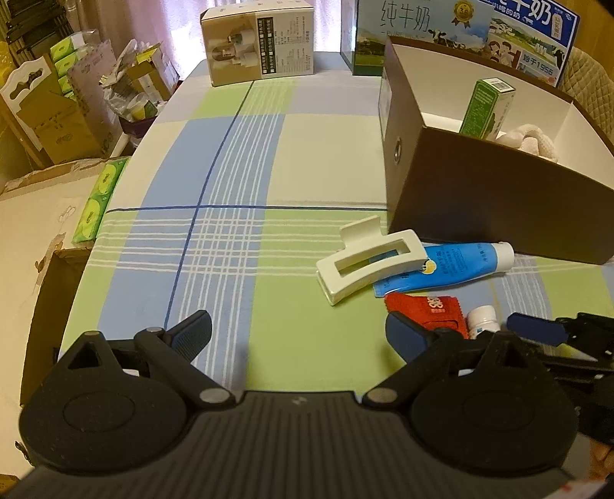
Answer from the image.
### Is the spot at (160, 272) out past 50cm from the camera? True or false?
False

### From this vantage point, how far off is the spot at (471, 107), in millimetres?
Close to 251mm.

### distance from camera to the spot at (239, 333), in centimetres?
The depth is 21.1cm.

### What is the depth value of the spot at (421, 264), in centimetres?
The spot at (421, 264) sits about 21.7cm away.

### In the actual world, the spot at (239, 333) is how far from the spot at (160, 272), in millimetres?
That's roughly 98mm.

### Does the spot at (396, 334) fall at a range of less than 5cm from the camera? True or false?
False

